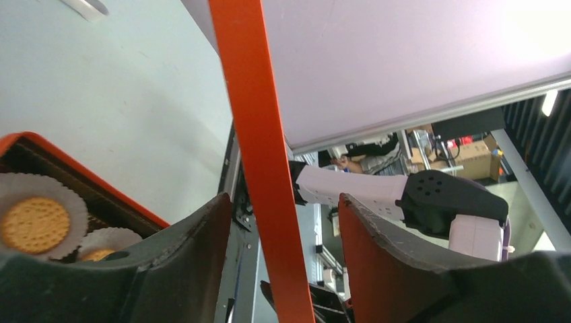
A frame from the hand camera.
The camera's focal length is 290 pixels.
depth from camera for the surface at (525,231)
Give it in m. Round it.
3.60m.
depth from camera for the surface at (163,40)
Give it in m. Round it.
0.50m.
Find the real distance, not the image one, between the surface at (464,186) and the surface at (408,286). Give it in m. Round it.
0.39m.
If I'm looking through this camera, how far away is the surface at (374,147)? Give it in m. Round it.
1.73m.
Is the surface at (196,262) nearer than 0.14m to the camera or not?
Yep.
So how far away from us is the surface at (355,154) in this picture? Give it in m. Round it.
1.76m.
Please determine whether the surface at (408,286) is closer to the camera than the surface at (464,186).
Yep.
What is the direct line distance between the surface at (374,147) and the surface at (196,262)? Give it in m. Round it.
1.74m.
